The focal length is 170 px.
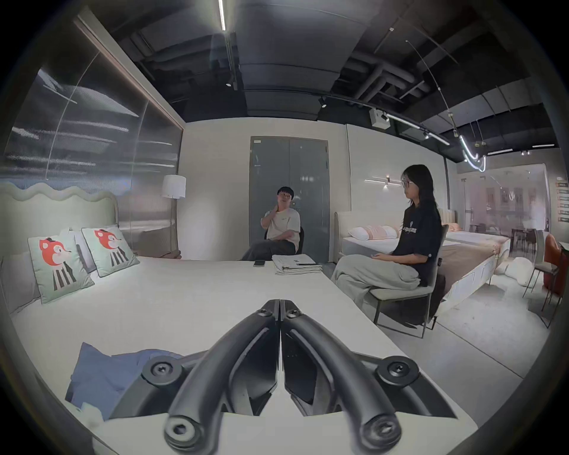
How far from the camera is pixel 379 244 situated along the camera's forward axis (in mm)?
2082

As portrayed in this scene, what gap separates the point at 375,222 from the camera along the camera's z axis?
285.8 centimetres

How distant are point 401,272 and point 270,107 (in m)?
3.075

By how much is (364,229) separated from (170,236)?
325.2cm

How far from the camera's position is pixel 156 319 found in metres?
0.436

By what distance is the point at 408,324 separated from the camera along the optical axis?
1032 millimetres

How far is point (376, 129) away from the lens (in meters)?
3.015

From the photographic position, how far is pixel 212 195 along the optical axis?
9.018 ft

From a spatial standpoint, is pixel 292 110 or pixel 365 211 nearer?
pixel 292 110

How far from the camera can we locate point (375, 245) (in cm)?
205.5

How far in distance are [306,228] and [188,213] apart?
2156mm

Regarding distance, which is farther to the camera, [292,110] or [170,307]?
[292,110]

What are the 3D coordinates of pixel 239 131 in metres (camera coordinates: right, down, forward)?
(-0.832, -1.793, 2.720)

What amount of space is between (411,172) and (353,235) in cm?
188.8

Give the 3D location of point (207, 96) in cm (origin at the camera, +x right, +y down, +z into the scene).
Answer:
(-162.1, -276.7, 257.6)

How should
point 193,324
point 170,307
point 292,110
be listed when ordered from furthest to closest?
point 292,110 > point 170,307 > point 193,324

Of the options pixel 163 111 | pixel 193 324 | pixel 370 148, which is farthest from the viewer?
pixel 370 148

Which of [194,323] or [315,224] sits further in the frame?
[315,224]

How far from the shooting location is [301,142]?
2.863 m

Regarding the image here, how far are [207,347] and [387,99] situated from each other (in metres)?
5.001

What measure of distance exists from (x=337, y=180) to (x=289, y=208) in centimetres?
154.5

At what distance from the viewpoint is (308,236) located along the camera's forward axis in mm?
3005

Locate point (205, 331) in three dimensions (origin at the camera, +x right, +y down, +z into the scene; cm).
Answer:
(-25.5, 33.1, 43.8)
